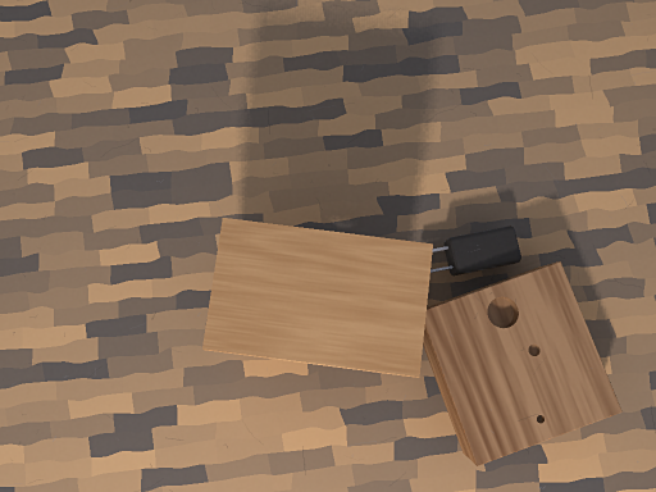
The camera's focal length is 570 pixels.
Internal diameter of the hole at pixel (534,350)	7 mm
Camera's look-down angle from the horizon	82 deg
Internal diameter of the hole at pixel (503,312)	18 mm
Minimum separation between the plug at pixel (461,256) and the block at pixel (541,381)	8 mm
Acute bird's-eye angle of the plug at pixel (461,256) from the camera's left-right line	11 deg
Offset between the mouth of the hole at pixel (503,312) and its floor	9 mm
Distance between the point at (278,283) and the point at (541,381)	170 mm
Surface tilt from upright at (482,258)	88 deg
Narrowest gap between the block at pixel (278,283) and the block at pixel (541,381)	7 mm
